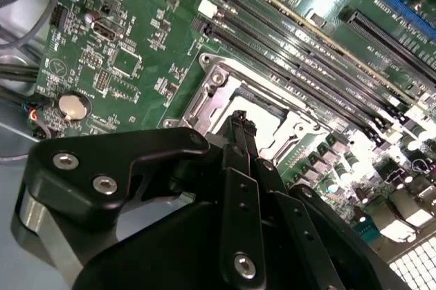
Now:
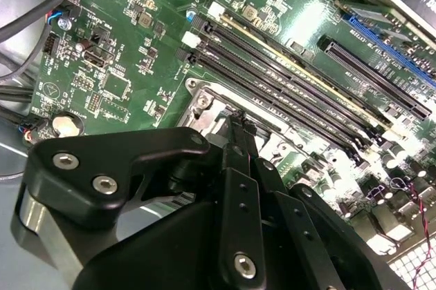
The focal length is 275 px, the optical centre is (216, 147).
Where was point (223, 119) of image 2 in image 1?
[237, 99]
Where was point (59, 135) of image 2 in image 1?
[66, 116]
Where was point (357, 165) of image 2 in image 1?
[377, 146]
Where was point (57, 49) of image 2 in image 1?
[64, 22]
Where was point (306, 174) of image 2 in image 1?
[323, 157]
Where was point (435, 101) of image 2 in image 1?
out of view
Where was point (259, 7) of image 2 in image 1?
out of view
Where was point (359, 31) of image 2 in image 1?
[384, 0]
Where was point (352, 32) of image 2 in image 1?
[376, 2]
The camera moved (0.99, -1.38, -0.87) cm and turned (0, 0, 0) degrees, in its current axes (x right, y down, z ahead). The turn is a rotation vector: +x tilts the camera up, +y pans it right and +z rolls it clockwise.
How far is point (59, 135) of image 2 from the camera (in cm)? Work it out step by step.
In image 1: (66, 116)
Lens distortion: small
With the camera's turn undone = (66, 116) rotated by (0, 0, 0) degrees = (66, 116)
Parallax in y = 116 − 135 = -19 px
Pixels from centre = 116 − 147 = -31 px
Depth = (focal length × move down − pixels from centre × move ahead) ÷ parallax = (275 × (-1.38) − (-31) × (-0.87)) ÷ (-19) = (-379.5 − 26.97) ÷ (-19) = -406.47 ÷ (-19) = 21.4 cm
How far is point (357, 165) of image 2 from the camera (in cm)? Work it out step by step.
In image 1: (377, 146)
Lens distortion: small
With the camera's turn undone = (377, 146) rotated by (0, 0, 0) degrees = (377, 146)
Parallax in x = 377 − 357 = 20 px
Pixels from centre = 377 − 216 = 161 px
Depth = (focal length × move right − pixels from centre × move ahead) ÷ parallax = (275 × 0.99 − 161 × (-0.87)) ÷ 20 = (272.25 − (-140.07)) ÷ 20 = 412.32 ÷ 20 = 20.6 cm
